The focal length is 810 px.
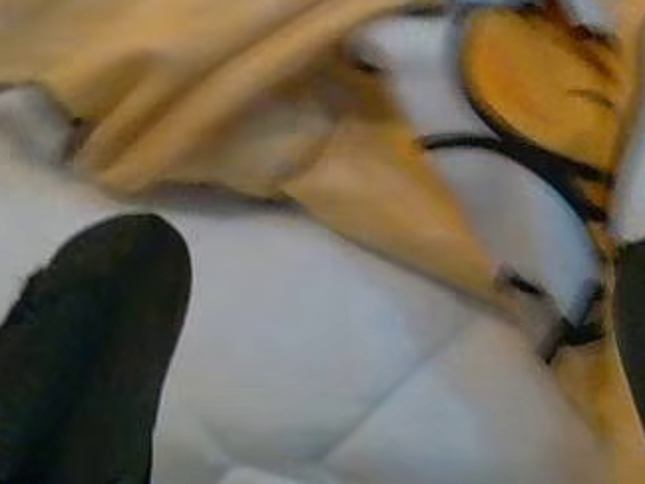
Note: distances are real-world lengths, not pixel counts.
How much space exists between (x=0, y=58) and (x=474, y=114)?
0.243 meters

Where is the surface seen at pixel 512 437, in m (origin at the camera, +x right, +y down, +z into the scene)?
(0.069, 0.071, 0.300)

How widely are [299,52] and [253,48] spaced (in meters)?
0.021

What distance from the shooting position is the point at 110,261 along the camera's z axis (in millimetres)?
87

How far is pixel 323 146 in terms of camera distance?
344 mm

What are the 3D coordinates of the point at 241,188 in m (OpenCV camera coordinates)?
(-0.036, -0.024, 0.363)

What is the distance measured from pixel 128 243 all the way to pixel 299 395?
0.790 ft

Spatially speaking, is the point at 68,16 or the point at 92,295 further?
the point at 68,16

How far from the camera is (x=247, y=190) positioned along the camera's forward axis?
363 mm

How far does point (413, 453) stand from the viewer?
0.313 metres

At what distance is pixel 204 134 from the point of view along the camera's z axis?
348mm

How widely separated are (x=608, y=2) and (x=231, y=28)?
6.02 inches

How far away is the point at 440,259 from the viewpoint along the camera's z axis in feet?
1.045

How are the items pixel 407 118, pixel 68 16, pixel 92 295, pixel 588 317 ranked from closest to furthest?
pixel 92 295, pixel 588 317, pixel 407 118, pixel 68 16

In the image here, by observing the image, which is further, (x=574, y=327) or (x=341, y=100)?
(x=341, y=100)

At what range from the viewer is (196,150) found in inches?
13.99

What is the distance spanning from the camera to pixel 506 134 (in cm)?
28.1

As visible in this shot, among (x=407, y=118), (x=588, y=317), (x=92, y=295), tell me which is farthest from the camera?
(x=407, y=118)

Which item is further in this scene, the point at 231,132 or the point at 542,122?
the point at 231,132

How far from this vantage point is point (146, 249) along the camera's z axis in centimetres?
9.3

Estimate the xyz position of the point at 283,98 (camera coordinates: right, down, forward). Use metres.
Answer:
(-0.016, -0.060, 0.342)

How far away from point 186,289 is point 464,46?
22.5 centimetres

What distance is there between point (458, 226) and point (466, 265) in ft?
0.051
